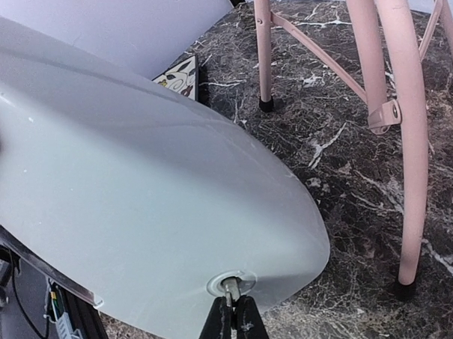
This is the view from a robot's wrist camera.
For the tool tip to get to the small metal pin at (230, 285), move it 0.001 meters left, 0.011 meters up and 0.002 meters forward.
